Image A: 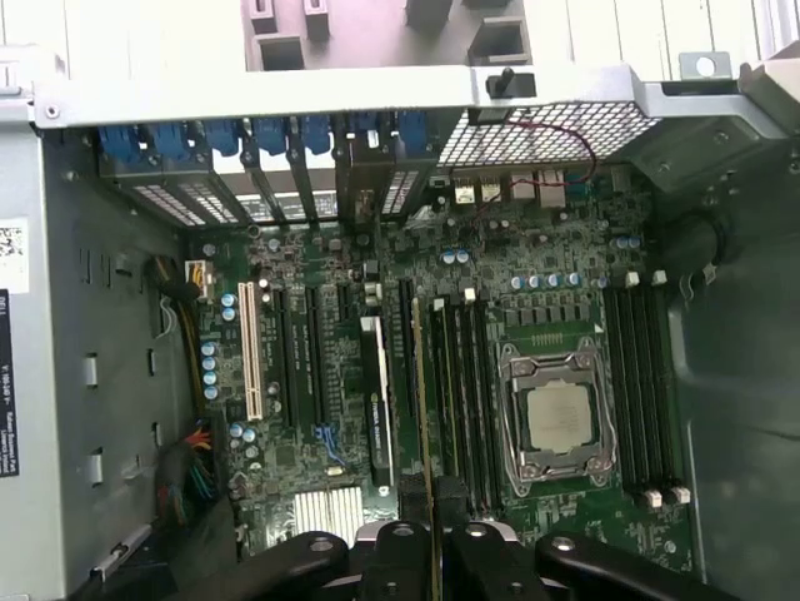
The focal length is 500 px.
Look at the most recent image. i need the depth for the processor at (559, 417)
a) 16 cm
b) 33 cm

b)

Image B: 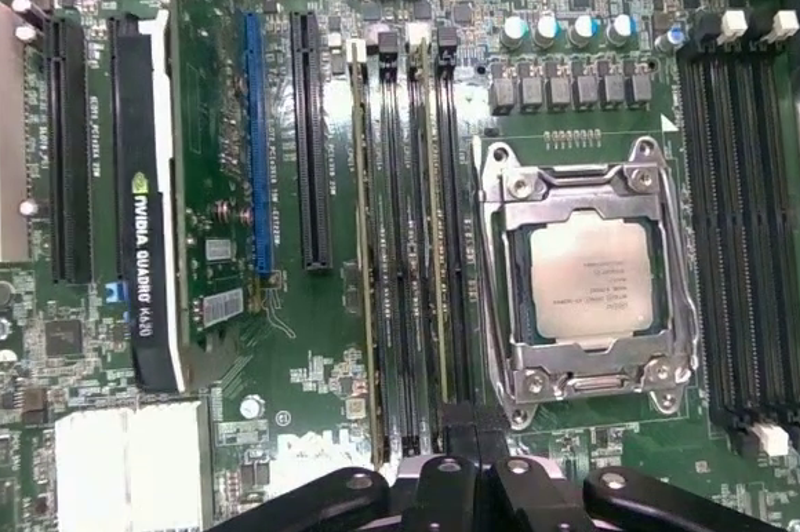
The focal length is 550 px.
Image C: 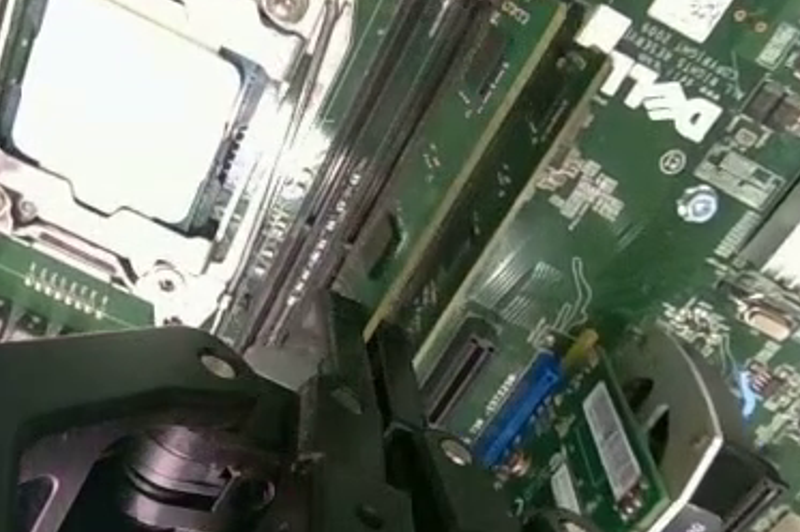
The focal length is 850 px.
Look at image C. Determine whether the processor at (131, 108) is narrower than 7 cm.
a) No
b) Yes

b)

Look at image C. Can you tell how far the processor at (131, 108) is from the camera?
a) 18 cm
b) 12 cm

a)

